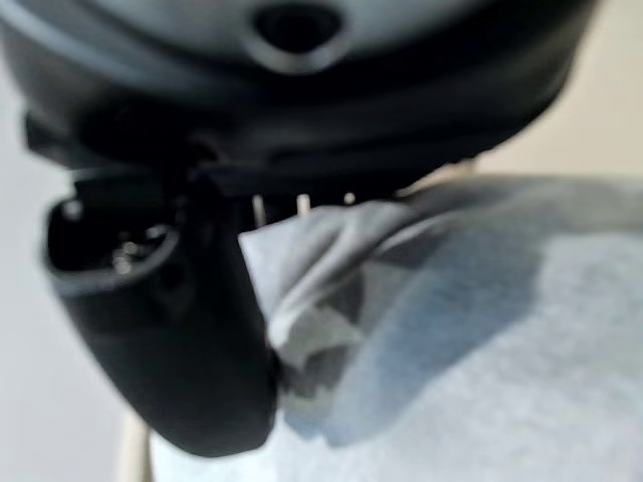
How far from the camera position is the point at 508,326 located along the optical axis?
0.092 m

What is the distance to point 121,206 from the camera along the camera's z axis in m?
0.058

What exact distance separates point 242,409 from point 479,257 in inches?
3.30

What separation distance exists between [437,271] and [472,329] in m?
0.020

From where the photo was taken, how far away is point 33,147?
6.4 cm

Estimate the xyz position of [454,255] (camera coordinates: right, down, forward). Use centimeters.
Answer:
(4.3, 0.1, 9.8)

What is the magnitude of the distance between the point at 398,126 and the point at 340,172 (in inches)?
0.64

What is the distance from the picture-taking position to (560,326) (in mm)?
91

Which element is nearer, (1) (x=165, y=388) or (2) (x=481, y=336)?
(1) (x=165, y=388)

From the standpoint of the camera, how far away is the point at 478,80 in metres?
0.054

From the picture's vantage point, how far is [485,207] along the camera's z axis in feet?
0.346

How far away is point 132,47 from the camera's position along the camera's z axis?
0.155ft

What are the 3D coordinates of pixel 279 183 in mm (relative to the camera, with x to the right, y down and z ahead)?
(-10, -17, 77)

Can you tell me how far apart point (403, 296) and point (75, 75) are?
0.095 metres

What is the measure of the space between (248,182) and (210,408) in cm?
5.6

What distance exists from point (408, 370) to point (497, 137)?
69mm

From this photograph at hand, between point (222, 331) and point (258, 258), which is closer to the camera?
point (222, 331)

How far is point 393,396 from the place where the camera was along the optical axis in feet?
0.311

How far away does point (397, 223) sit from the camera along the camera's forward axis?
108mm

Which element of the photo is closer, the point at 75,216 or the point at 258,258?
the point at 75,216

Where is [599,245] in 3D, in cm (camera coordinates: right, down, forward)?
(8.6, -0.2, 9.4)
